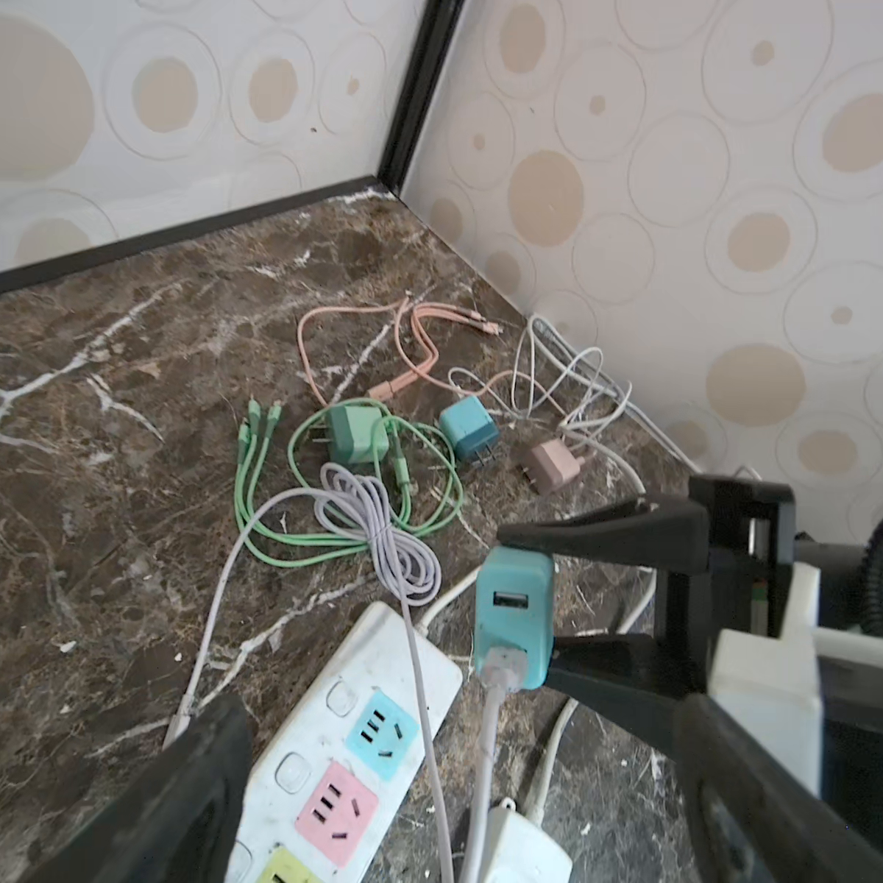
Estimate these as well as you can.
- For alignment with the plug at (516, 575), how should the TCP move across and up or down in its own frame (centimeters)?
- 2.0 centimeters right, 2.9 centimeters down
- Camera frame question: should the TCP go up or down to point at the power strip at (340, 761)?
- Down
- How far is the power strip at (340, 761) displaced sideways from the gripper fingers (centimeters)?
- 6.7 centimeters left
